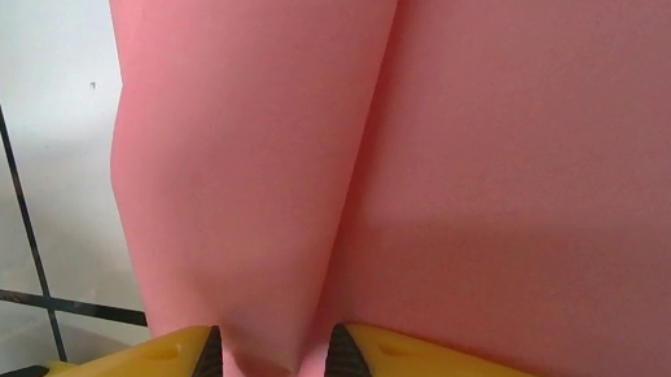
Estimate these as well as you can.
Prompt: Seen from my wrist camera, is the paper seen at 513,214 above or below my line, and how far?
Response: Up: 34 mm.

Prompt: Is the paper seen at 513,214 to your left, gripper-wise?
Response: No.

